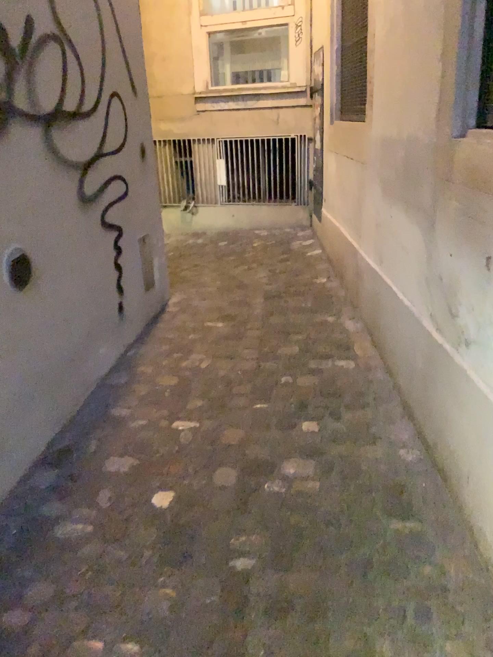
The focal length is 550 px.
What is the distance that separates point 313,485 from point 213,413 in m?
0.58

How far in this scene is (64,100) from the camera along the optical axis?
215cm

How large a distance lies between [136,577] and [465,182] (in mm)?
1424

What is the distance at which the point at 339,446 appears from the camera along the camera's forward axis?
199 cm

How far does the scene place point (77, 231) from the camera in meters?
2.26

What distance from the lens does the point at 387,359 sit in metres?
2.45

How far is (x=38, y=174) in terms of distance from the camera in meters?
1.97

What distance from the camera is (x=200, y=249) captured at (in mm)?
4551

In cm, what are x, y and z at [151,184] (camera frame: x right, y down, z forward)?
(-53, -77, 307)

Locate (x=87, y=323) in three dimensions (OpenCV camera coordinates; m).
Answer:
(-0.68, 0.01, 2.36)

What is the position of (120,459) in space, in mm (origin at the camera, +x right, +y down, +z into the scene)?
(-453, 502, 1986)

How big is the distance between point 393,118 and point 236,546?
1682 millimetres

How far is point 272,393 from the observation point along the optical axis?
7.73 feet

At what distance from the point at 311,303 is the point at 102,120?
1492 millimetres

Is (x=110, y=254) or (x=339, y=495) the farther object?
(x=110, y=254)

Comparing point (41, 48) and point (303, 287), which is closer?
point (41, 48)

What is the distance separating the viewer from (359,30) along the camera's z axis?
3268 mm

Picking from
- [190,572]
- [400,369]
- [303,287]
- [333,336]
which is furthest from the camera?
[303,287]

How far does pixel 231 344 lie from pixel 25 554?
143cm

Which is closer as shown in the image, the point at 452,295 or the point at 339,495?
the point at 452,295

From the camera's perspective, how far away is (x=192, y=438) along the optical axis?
2.09 meters

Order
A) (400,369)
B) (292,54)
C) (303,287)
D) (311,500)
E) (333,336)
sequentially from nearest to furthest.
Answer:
(311,500) < (400,369) < (333,336) < (303,287) < (292,54)

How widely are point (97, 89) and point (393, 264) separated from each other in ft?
4.96
